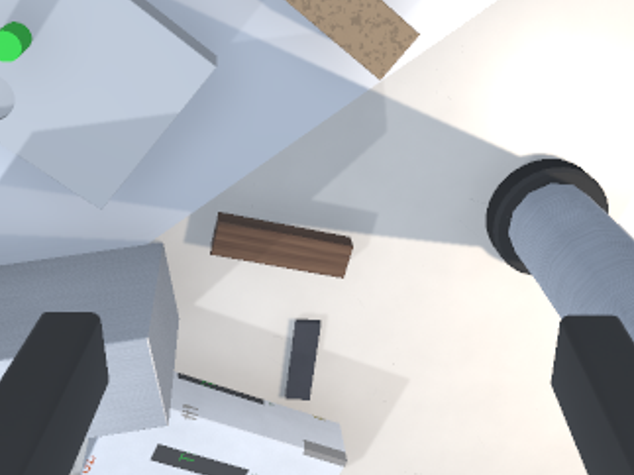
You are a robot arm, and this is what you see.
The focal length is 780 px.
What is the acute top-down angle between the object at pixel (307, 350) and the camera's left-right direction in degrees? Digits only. 83
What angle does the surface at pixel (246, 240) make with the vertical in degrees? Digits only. 90
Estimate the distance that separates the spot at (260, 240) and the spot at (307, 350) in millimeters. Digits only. 112
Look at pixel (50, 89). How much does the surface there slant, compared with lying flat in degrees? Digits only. 0
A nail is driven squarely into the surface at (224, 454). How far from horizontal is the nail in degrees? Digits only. 90
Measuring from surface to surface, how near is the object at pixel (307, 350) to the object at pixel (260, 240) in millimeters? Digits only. 48
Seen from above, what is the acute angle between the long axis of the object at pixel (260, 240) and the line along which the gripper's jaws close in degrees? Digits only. 15
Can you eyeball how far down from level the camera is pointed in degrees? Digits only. 63
